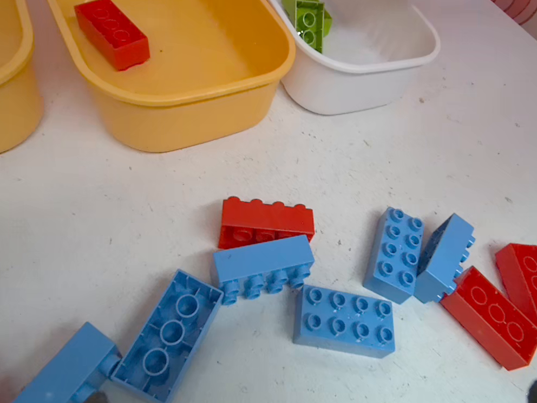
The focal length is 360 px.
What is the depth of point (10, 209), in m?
0.238
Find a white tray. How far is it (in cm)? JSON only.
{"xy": [381, 41], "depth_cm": 42.7}
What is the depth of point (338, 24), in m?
0.451
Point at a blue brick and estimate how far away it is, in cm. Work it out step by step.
Location: (342, 320)
Opposite edges: (296, 313), (393, 330)
Size in pixels = sqrt((393 - 296)^2 + (330 - 313)^2) = 98 px
True size: about 6.4 cm
Depth = focal length * true size / size in pixels = 360 * 6.4 / 98 = 23.5 cm
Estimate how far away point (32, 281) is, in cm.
22.0
